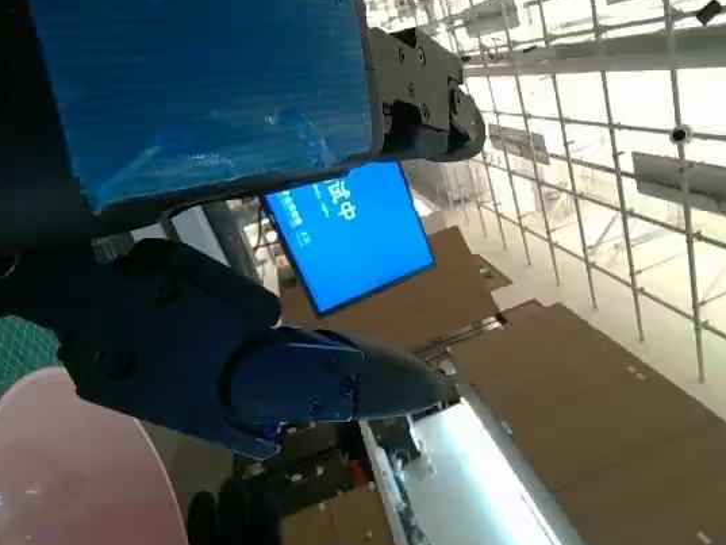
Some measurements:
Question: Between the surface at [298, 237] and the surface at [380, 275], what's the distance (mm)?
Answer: About 231 mm, straight-line.

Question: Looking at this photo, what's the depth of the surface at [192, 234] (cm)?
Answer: It's 104.5 cm away.

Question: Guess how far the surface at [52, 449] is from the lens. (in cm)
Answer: It's 29.8 cm away.

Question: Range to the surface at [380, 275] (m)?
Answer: Approximately 1.346 m.

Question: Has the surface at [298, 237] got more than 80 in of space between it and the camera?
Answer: no

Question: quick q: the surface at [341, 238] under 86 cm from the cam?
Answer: no

